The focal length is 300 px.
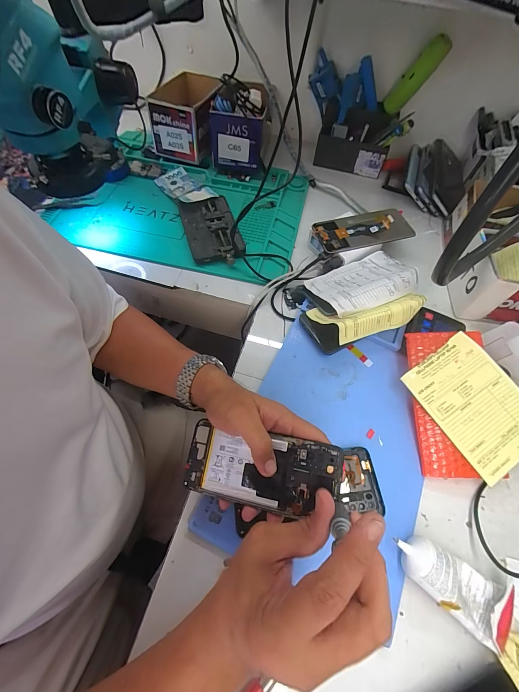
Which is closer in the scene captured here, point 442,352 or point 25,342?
point 25,342

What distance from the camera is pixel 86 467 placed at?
326mm

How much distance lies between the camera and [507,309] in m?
0.438

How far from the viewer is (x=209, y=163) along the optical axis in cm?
61.5

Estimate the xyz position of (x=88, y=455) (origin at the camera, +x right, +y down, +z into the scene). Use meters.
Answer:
(-0.186, 0.119, 0.326)

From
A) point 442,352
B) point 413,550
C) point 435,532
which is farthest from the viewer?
point 442,352

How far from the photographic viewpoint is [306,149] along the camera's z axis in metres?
0.694

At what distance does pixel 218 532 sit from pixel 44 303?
10.80 inches

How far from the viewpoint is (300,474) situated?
0.295 m

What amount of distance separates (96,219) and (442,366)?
1.971 ft

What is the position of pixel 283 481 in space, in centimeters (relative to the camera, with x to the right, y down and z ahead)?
(2.3, 13.3, 29.6)

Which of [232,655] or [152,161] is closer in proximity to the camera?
[232,655]

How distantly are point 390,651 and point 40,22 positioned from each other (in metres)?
0.691

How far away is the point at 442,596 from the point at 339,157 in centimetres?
70.2

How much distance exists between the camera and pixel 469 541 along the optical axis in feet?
1.084

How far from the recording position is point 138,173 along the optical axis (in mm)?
598

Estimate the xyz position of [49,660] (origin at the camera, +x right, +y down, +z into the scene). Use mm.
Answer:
(-278, 415, 398)

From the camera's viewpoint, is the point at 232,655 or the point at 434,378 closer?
the point at 232,655

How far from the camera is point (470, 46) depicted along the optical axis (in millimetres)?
476

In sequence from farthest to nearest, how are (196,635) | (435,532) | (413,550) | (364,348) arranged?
(364,348) > (435,532) > (413,550) > (196,635)

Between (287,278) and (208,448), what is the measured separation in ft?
0.911

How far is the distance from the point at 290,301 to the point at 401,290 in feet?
0.516

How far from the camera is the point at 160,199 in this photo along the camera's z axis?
1.864ft
